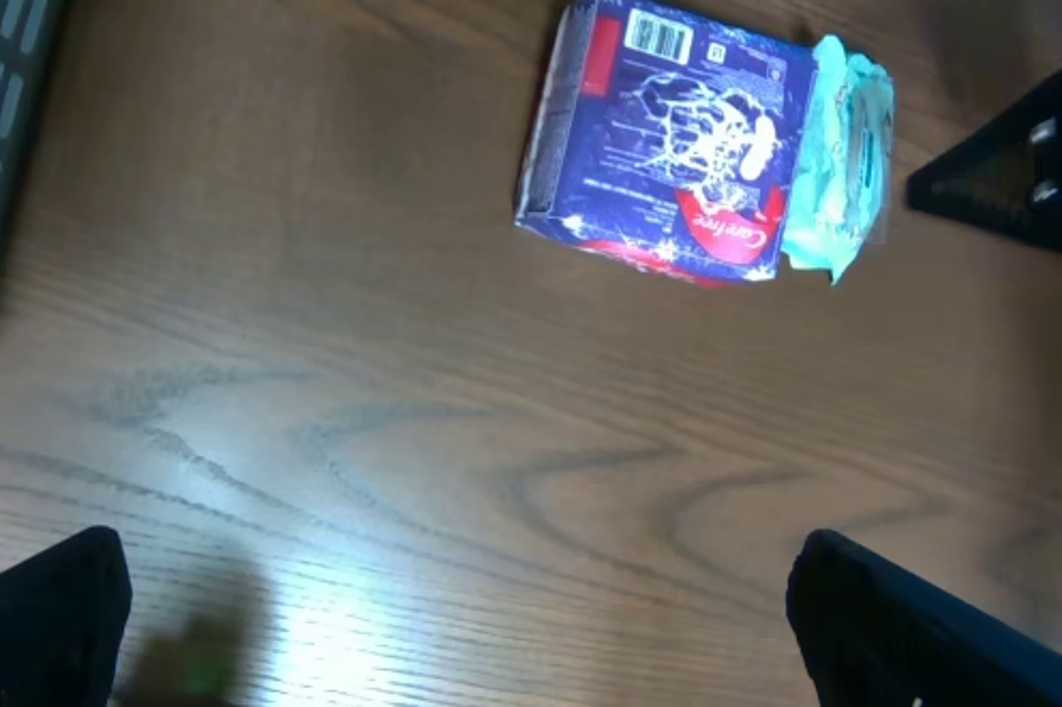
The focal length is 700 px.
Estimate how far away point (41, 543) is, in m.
0.35
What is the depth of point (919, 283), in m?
0.43
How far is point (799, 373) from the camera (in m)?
0.42
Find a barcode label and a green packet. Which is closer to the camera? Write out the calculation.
Barcode label: pixel (658, 35), depth ≈ 32.7 cm
Green packet: pixel (840, 189), depth ≈ 36.5 cm
Compare the depths: 32.7 < 36.5
Closer to the camera: barcode label
